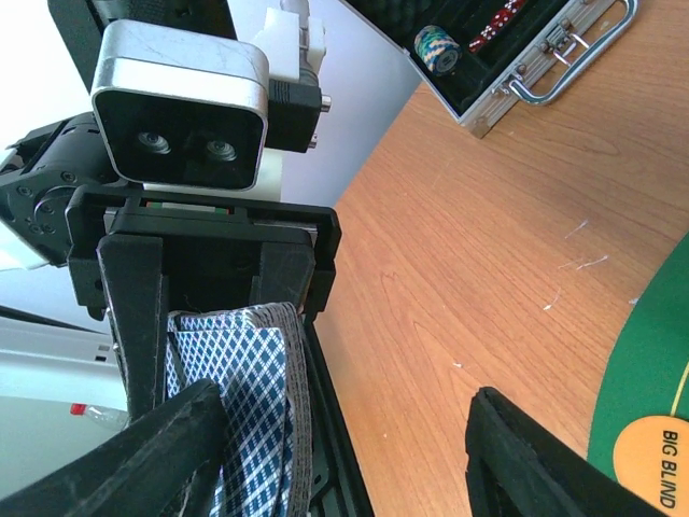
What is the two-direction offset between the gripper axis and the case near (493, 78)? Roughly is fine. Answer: Right 0.13 m; up 0.04 m.
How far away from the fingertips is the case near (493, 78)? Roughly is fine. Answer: 0.37 m.
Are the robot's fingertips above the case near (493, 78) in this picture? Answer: No.
